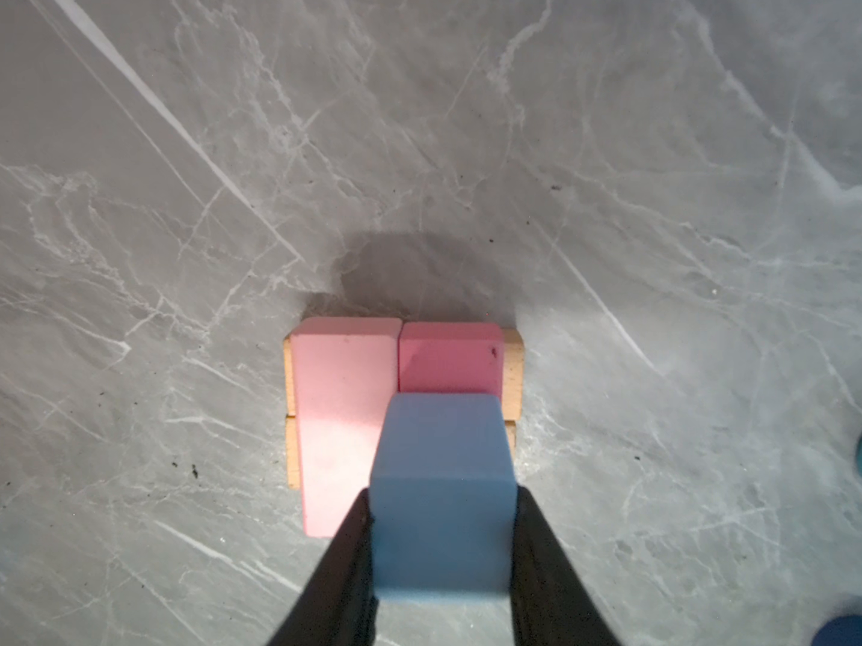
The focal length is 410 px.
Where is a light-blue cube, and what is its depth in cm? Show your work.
Position in the image: (443, 484)
Edges: (369, 497), (517, 497)
Size in pixels = 517 - 369 = 148 px
Actual size ~ 2.9 cm
Distance = focal length * actual size / size in pixels = 410 * 2.9 / 148 = 8.0 cm
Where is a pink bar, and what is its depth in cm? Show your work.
Position in the image: (451, 359)
Edges: (398, 354), (503, 361)
Size in pixels = sqrt((503 - 398)**2 + (361 - 354)**2) = 105 px
Actual size ~ 2.9 cm
Distance = focal length * actual size / size in pixels = 410 * 2.9 / 105 = 11.3 cm
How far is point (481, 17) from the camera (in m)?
0.121
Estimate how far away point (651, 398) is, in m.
0.144
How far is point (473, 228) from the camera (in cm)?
13.3
